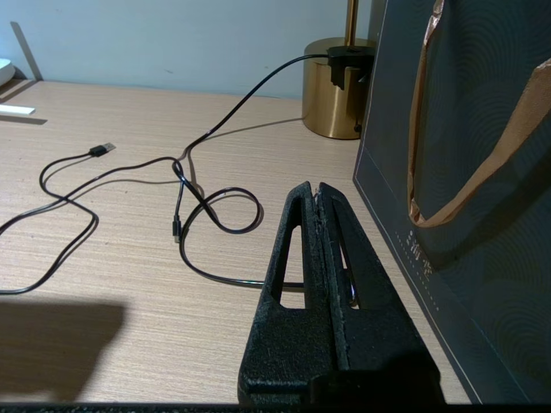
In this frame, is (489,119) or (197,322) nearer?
(489,119)

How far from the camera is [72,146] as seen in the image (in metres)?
0.529

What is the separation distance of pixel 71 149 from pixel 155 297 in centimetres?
30.0

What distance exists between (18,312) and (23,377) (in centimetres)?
6.7

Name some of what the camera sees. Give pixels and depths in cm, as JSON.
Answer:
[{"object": "dark paper bag", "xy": [518, 171], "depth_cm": 20.3}]

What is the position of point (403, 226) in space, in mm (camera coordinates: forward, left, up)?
(351, -122, -19)

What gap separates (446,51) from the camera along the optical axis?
0.811 feet

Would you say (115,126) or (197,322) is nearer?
(197,322)

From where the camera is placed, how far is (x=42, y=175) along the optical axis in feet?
1.561

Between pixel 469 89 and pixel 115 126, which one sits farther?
pixel 115 126

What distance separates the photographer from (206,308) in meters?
0.335

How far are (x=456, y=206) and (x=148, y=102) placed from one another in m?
0.551

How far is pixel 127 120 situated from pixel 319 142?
0.300 metres

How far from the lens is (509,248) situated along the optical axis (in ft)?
0.718

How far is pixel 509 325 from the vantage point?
22.8 centimetres

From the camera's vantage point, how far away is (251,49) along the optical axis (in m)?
0.607

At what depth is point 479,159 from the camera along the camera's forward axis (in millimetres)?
232

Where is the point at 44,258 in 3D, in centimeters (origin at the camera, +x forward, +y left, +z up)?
(37.9, 23.4, -5.3)
